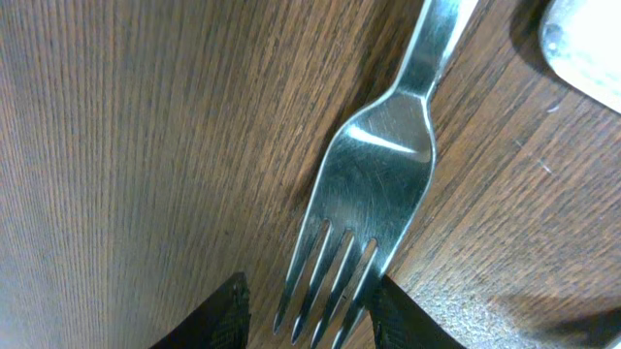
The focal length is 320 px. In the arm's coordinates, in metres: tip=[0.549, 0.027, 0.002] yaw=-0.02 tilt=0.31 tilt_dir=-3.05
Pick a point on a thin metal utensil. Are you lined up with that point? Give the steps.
Thin metal utensil: pixel (375, 171)
Where the gripper would land: (311, 277)
Gap right in the picture ≈ 0.016 m
Gap up in the picture ≈ 0.040 m
Picture right, in the arm's axes = (cos(yaw), sin(yaw)) = (cos(-0.02), sin(-0.02)) = (1.000, -0.020)
Picture up, in the arm's axes = (-sin(yaw), cos(yaw)) = (0.020, 1.000)
Move = gap right × picture right + gap up × picture up = 0.016 × (1.000, -0.020) + 0.040 × (0.020, 1.000) = (0.017, 0.040) m
Target = tip + move = (0.549, 0.027) + (0.017, 0.040) = (0.566, 0.067) m
Distance to move = √(0.017² + 0.040²) = 0.043 m
Lined up (within 0.02 m)? 0.043 ≥ 0.02, so no
